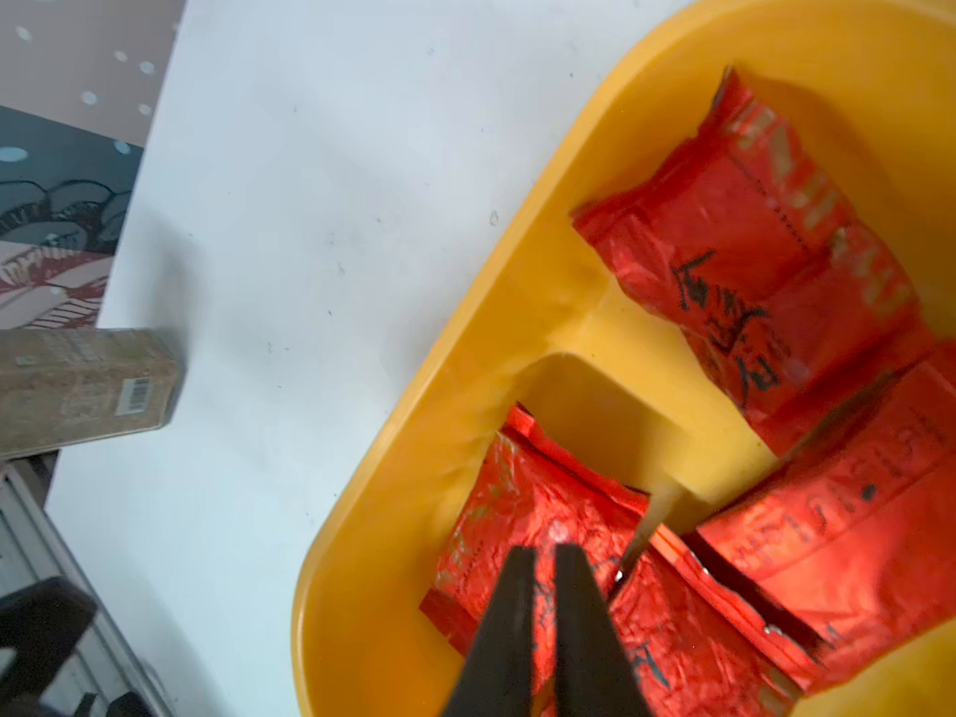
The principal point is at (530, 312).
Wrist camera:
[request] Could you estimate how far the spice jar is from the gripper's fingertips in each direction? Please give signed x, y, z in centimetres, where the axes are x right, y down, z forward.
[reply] (-24.8, -1.4, 11.9)
